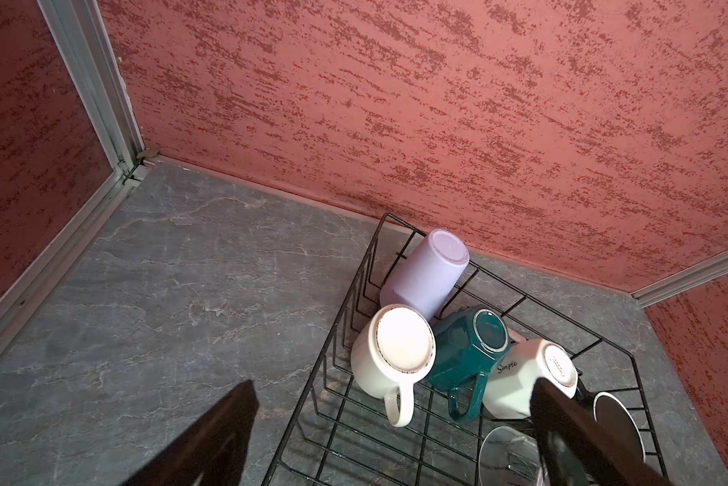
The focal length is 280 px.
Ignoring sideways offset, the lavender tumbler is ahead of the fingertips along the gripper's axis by 0.222 m.
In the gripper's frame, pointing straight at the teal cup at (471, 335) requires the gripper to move down.
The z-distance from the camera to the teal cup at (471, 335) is 0.311 m.
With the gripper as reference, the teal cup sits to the right.
